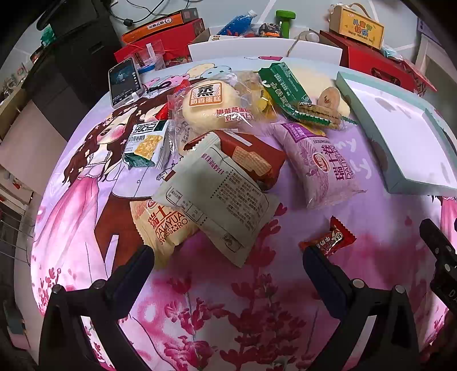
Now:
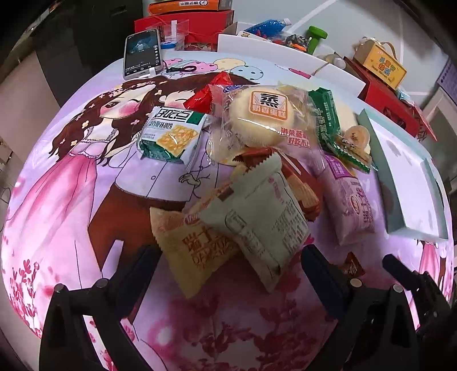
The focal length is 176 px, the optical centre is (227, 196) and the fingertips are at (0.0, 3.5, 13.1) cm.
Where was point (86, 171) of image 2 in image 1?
[90, 188]
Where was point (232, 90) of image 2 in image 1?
[179, 93]
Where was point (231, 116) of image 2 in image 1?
[183, 114]
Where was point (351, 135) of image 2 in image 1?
[324, 99]
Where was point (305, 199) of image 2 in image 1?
[257, 167]
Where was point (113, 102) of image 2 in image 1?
[106, 130]
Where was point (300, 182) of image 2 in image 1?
[246, 152]
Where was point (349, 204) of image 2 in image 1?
[312, 163]
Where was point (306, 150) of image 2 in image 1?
[254, 122]
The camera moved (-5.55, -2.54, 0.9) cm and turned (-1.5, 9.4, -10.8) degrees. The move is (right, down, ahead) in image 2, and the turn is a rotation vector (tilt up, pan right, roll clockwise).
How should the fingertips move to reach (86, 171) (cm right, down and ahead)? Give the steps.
Match in image 1: (90, 188)
Lens distortion: too large to triangulate
Depth by eye ≈ 14.8 cm
Right of the camera ≈ -15.8 cm
Down from the camera ≈ -2.8 cm
Offset = (right, down, depth) − fingertips = (-15.8, -2.8, 14.8) − (0.0, 3.5, 13.1) = (-15.8, -6.3, 1.7) cm
Between the fingers? no
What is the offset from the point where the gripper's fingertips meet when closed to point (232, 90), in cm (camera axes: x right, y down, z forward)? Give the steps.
Match in image 1: (179, 93)
Lens distortion: too large to triangulate
Depth by eye ≈ 13.1 cm
Right of the camera ≈ 0.4 cm
Down from the camera ≈ -9.1 cm
Offset = (right, down, depth) − fingertips = (0.4, -9.1, 13.1) − (0.0, 3.5, 13.1) = (0.4, -12.6, 0.0) cm
Between the fingers? no
